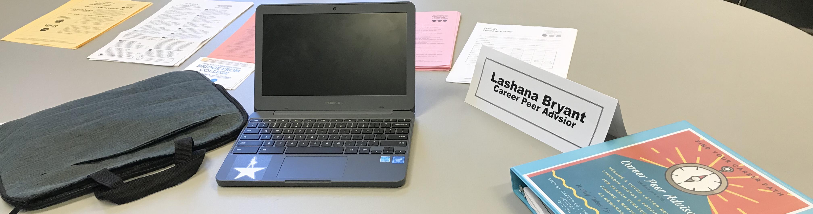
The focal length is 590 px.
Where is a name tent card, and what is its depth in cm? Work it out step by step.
Location: (542, 102)
Opposite edges: (474, 75), (625, 135)
Size in the image = √((625 - 474)² + (135 - 75)²) = 162 px
Actual size ≈ 25.4 cm
Distance from the camera = focal length · actual size / size in the image = 590 · 25.4 / 162 = 92.5 cm
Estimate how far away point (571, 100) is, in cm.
88.4
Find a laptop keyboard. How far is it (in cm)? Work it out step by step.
Location: (324, 136)
Opposite edges: (238, 139), (409, 134)
Size in the image = √((409 - 238)² + (139 - 134)²) = 171 px
Actual size ≈ 27.1 cm
Distance from the camera = focal length · actual size / size in the image = 590 · 27.1 / 171 = 93.5 cm
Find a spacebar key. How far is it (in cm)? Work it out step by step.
Location: (315, 151)
Opposite edges: (285, 151), (344, 150)
Size in the image = √((344 - 285)² + (151 - 150)²) = 59 px
Actual size ≈ 9.0 cm
Distance from the camera = focal length · actual size / size in the image = 590 · 9.0 / 59 = 90.0 cm
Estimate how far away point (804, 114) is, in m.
0.955
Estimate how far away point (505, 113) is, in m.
0.978
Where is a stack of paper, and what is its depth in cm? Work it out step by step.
Location: (518, 47)
Opposite edges: (458, 55), (575, 44)
Size in the image = √((575 - 458)² + (55 - 44)²) = 118 px
Actual size ≈ 24.6 cm
Distance from the camera = focal length · actual size / size in the image = 590 · 24.6 / 118 = 123.0 cm
